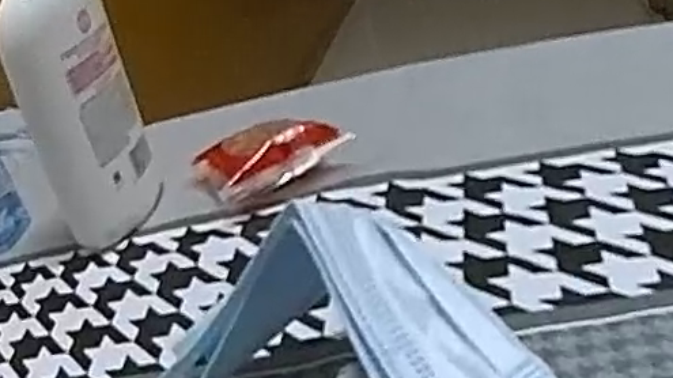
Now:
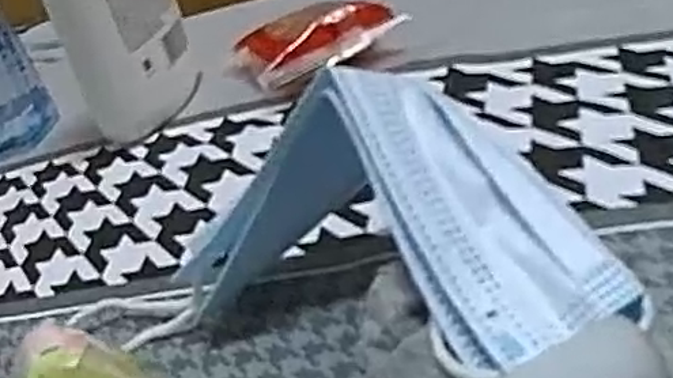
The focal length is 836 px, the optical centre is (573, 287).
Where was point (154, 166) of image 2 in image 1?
[126, 272]
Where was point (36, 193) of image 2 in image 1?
[15, 294]
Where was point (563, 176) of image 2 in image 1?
[491, 283]
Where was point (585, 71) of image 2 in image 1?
[510, 185]
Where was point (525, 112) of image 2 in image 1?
[458, 225]
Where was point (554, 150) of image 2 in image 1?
[482, 260]
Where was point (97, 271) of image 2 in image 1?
[82, 368]
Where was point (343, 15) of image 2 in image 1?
[294, 134]
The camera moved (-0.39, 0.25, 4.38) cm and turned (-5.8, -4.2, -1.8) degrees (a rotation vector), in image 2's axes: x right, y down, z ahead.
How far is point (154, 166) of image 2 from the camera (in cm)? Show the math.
In image 1: (126, 272)
Lens distortion: too large to triangulate
Depth by eye ≈ 33.3 cm
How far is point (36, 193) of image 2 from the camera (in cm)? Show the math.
In image 1: (15, 294)
Lens distortion: too large to triangulate
Depth by eye ≈ 34.1 cm
